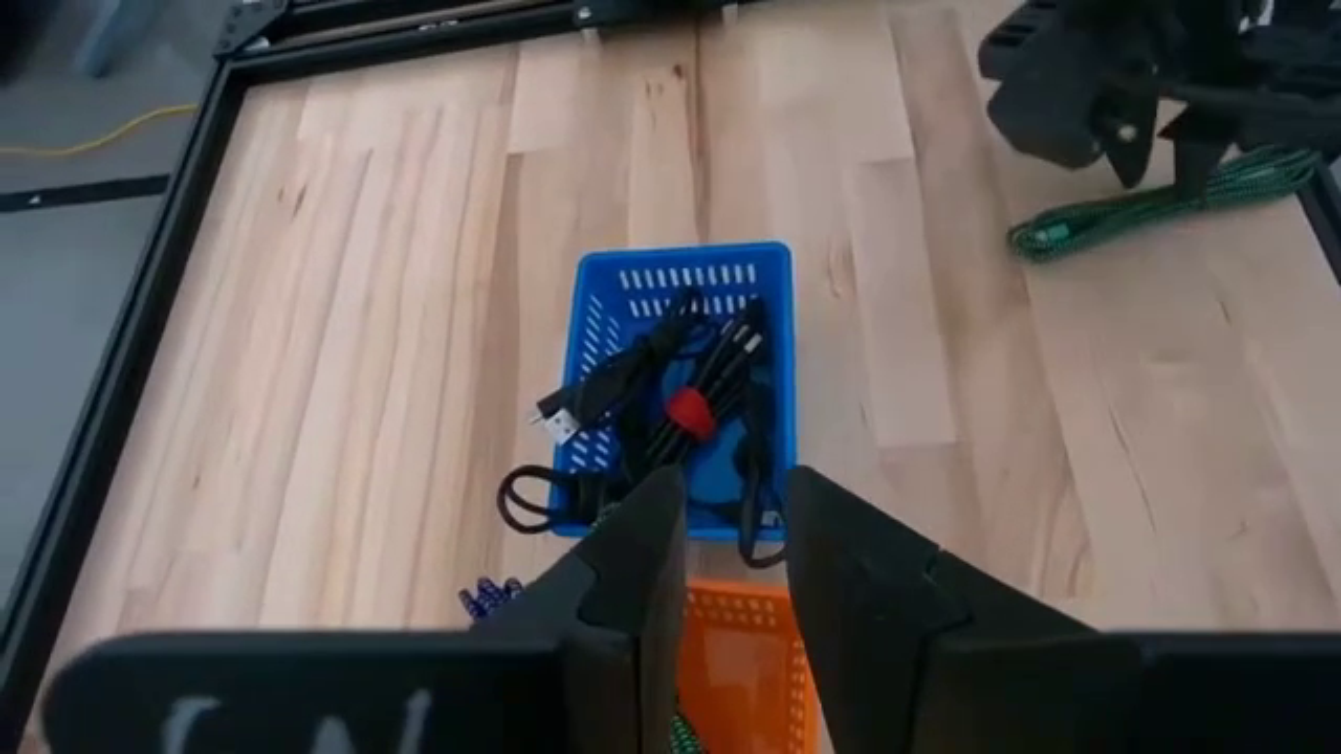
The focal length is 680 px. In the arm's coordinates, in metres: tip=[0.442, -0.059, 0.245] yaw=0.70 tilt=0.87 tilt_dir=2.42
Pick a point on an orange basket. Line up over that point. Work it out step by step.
Orange basket: pixel (746, 688)
Where the gripper would land: (789, 670)
Offset right in the image ≈ -0.021 m
Offset up in the image ≈ -0.007 m
Image right, in the arm's axes = (cos(yaw), sin(yaw)) = (cos(0.70), sin(0.70)) = (0.765, 0.644)
Image up, in the arm's axes = (-sin(yaw), cos(yaw)) = (-0.644, 0.765)
Move = offset right · image right + offset up · image up = -0.021 · (0.765, 0.644) + (-0.007) · (-0.644, 0.765) = (-0.012, -0.019) m
Goal = tip + move = (0.442, -0.059) + (-0.012, -0.019) = (0.430, -0.078) m
Distance to move = √((-0.012)² + (-0.019)²) = 0.022 m
Lined up to begin with (within 0.02 m)? 0.022 ≥ 0.02, so no
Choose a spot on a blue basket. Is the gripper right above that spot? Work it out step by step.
Blue basket: pixel (625, 285)
Where the gripper would land: (789, 670)
Offset right in the image ≈ -0.073 m
Offset up in the image ≈ 0.197 m
Image right, in the arm's axes = (cos(yaw), sin(yaw)) = (cos(0.70), sin(0.70)) = (0.765, 0.644)
Image up, in the arm's axes = (-sin(yaw), cos(yaw)) = (-0.644, 0.765)
Move = offset right · image right + offset up · image up = -0.073 · (0.765, 0.644) + 0.197 · (-0.644, 0.765) = (-0.183, 0.104) m
Goal = tip + move = (0.442, -0.059) + (-0.183, 0.104) = (0.259, 0.045) m
Distance to move = √((-0.183)² + 0.104²) = 0.210 m
Lined up (within 0.02 m)? 0.210 ≥ 0.02, so no
